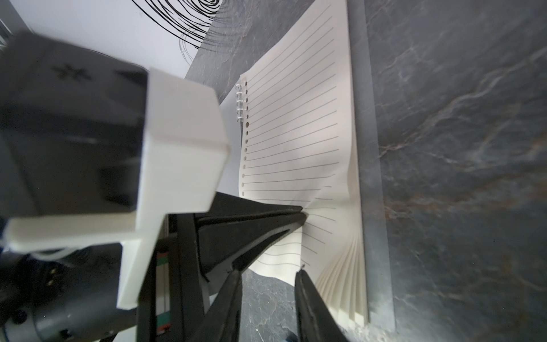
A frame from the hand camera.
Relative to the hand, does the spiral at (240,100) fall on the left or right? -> left
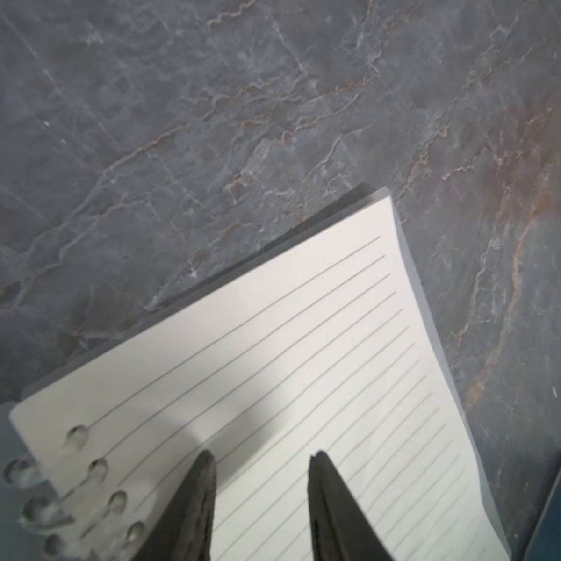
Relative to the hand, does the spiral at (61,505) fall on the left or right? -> left
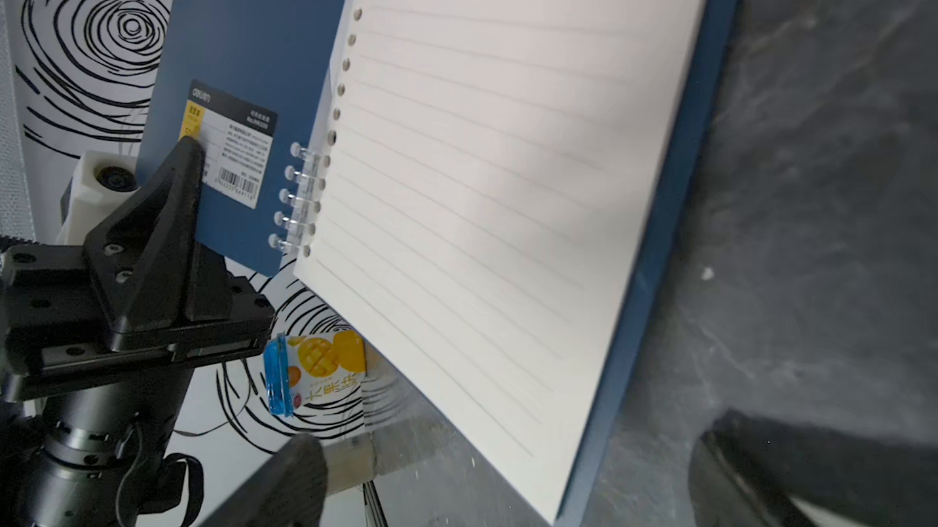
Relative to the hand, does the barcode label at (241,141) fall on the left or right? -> left
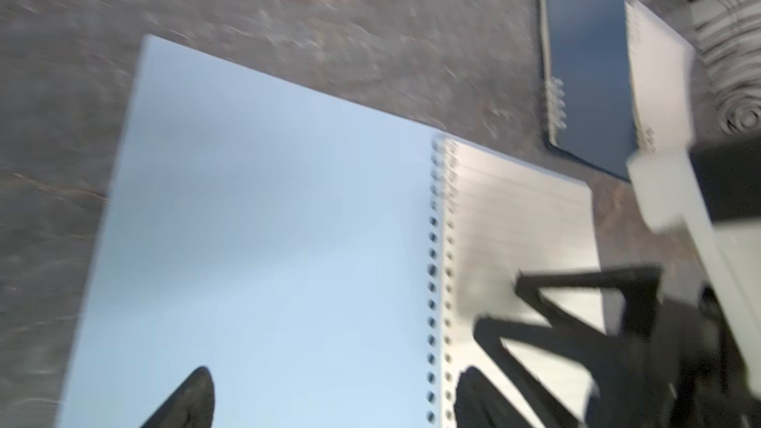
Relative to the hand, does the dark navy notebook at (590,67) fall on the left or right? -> right
